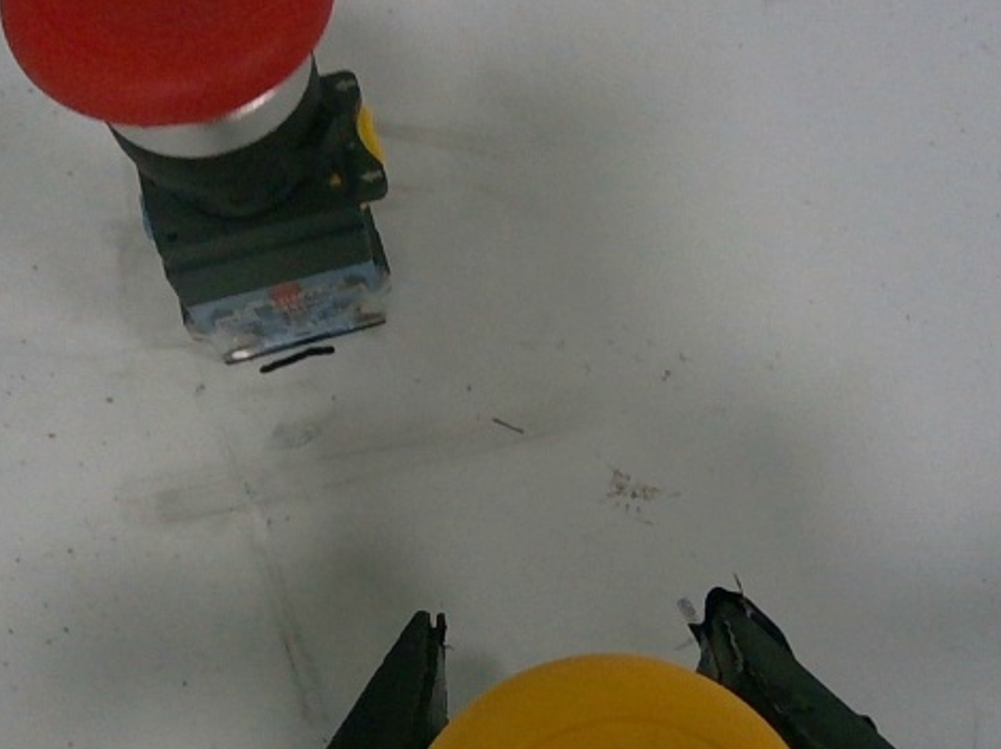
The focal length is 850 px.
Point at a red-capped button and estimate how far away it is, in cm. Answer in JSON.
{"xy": [150, 18], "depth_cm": 9.5}
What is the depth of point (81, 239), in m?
0.169
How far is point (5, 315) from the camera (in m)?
0.164
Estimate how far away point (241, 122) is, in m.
0.102
